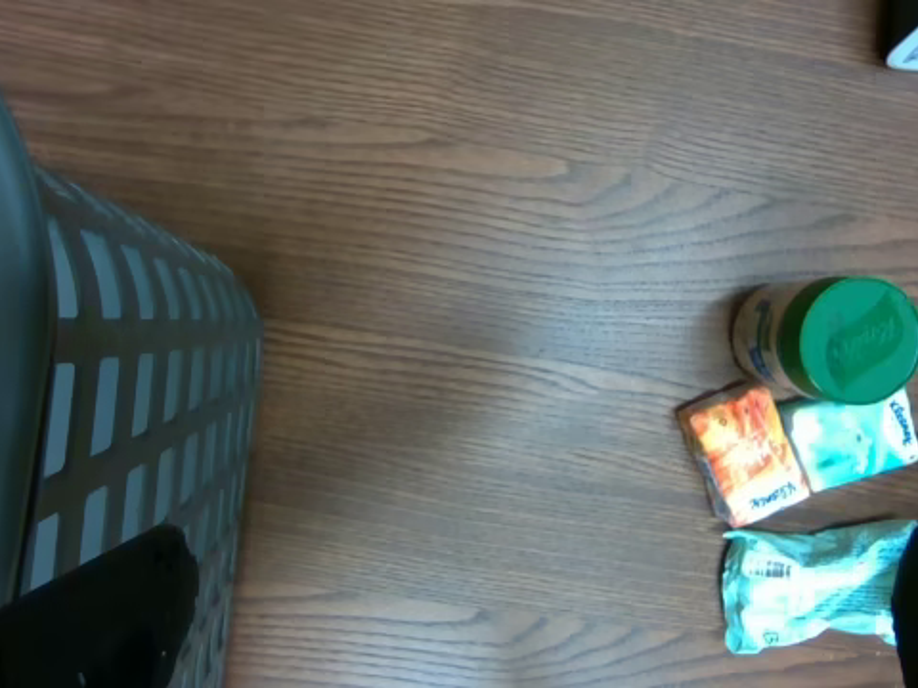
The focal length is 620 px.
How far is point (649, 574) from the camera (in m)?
0.398
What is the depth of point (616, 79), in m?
0.378
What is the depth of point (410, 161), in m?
0.374
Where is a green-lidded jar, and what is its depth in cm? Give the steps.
Location: (829, 333)
Edge pixels: (828, 278), (828, 398)
Size in pixels = 398 − 278 = 120 px
Real size ≈ 6.1 cm
Distance = focal length × real size ÷ size in pixels = 620 × 6.1 ÷ 120 = 31.5 cm
